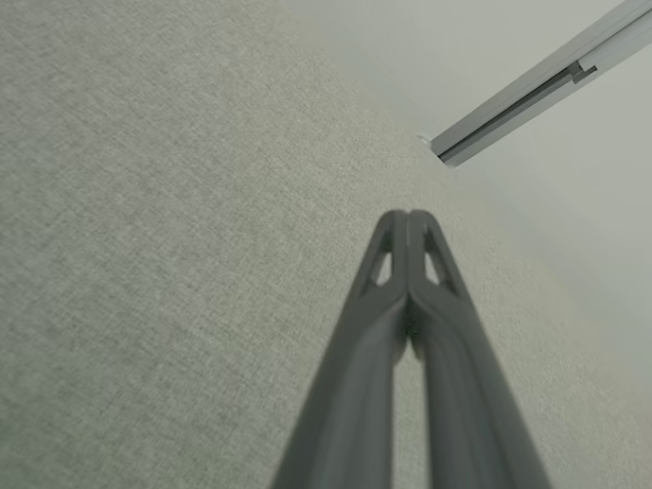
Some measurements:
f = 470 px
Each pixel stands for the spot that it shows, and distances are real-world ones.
distance the point at <507, 72> to the point at <497, 332> ... 446 mm
the point at <507, 72> depth estimate ... 616 mm
camera range gap the point at <497, 332> over the point at <103, 471> ... 161 mm
the point at <151, 134> → the point at <92, 462> length ... 134 mm
the point at <92, 462> depth from viewpoint ... 166 mm
farther item, the point at <151, 134> vs the point at <110, 457> ... the point at <151, 134>
